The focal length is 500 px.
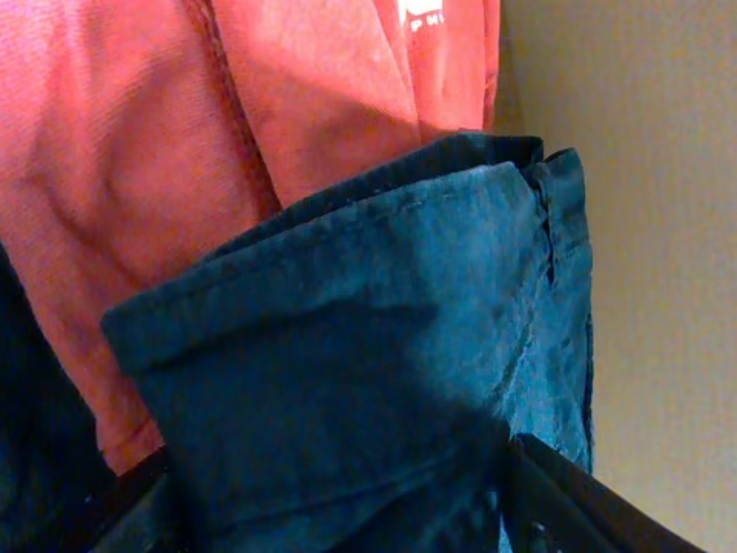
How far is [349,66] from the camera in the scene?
0.102 metres

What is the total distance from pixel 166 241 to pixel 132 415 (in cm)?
3.1

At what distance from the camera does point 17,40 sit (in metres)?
0.070

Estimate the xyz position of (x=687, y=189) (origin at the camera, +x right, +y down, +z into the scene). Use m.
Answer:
(0.177, -0.048, 0.279)

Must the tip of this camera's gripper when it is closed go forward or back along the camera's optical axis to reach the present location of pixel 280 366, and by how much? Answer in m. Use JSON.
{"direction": "back", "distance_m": 0.017}

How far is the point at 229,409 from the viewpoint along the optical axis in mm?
77

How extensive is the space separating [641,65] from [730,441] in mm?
228

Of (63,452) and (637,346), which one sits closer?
(63,452)

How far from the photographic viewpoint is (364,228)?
0.263 ft

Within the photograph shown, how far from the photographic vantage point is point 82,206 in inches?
3.12

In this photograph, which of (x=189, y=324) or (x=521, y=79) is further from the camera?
(x=521, y=79)

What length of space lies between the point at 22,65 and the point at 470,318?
81 mm

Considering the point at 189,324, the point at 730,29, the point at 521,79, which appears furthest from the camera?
the point at 521,79

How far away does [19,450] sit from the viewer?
0.280 feet

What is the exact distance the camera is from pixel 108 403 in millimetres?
84

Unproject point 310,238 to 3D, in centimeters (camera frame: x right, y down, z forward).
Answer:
(-0.9, -0.6, 7.8)

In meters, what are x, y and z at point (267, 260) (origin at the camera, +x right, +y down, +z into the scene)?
(-0.015, -0.002, 0.076)

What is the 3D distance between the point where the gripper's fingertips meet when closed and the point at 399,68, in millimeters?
85

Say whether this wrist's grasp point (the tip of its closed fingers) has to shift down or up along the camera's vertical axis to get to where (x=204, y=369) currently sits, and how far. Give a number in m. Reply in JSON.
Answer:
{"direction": "up", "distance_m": 0.020}

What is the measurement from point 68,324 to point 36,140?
0.029 metres

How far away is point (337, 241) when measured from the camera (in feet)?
0.259

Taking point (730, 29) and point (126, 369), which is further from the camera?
point (730, 29)

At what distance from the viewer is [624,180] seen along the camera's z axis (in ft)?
0.971

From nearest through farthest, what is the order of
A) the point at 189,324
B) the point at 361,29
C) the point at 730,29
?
the point at 189,324
the point at 361,29
the point at 730,29

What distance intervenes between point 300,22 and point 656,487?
374mm

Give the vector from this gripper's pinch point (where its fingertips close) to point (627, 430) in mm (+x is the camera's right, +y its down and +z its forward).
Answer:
(178, 70, 246)
